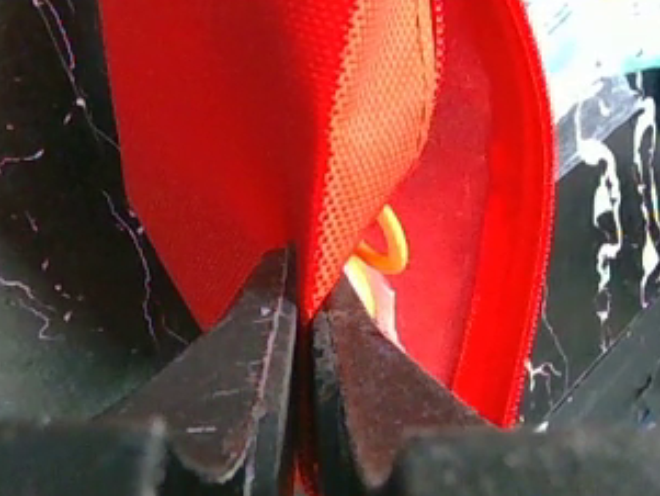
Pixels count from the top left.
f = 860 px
From the lens, pixel x=490, y=275 is about 18.6 centimetres away.
Along the camera's viewing axis, pixel x=12, y=69 is 21.2 centimetres out.
The 3D distance between pixel x=560, y=152 and pixel x=123, y=282 comes to 21.0 centimetres.
The distance from the camera to pixel x=294, y=165 is 11.7 centimetres.
In this image, the depth of pixel x=215, y=301 is roughly 15.7 centimetres.
The scene depth at pixel x=560, y=152 is 37.4 centimetres.
